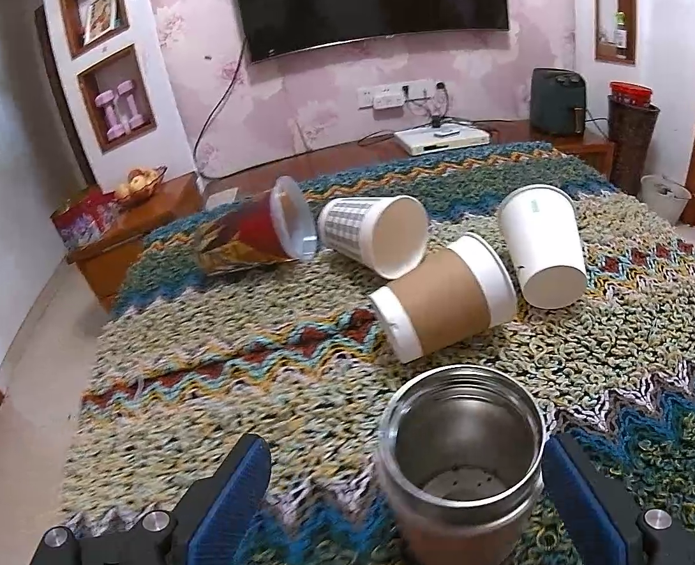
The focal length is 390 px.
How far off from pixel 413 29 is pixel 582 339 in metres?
1.55

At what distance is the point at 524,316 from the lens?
0.942 ft

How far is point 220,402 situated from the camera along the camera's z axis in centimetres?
28.0

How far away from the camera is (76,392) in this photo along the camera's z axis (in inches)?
51.95

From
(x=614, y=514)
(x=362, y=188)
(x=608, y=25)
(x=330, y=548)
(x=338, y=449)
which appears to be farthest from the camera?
(x=608, y=25)

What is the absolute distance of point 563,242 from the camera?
0.26 m

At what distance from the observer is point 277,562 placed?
0.18 metres

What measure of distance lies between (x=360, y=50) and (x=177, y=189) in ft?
2.97

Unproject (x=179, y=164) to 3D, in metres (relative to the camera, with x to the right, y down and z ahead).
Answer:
(-0.712, -0.507, 1.498)

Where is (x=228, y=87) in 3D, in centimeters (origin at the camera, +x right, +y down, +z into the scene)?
(-51.5, -81.7, 144.6)

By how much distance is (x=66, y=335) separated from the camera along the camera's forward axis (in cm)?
168.4

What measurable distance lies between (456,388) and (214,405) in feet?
0.67

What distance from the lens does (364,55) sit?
145.3cm

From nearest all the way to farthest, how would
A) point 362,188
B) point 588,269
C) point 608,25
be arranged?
point 588,269 < point 362,188 < point 608,25

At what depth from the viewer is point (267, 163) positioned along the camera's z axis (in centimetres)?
167.8

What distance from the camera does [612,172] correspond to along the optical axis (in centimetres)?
150.7

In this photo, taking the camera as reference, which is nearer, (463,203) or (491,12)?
(463,203)

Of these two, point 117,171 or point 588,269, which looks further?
point 117,171

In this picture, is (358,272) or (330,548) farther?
(358,272)

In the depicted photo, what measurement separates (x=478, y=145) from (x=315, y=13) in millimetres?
839

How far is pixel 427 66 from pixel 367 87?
277mm

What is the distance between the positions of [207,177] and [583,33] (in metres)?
1.87

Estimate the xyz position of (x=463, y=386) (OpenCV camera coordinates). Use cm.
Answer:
(4.5, 4.1, 14.5)
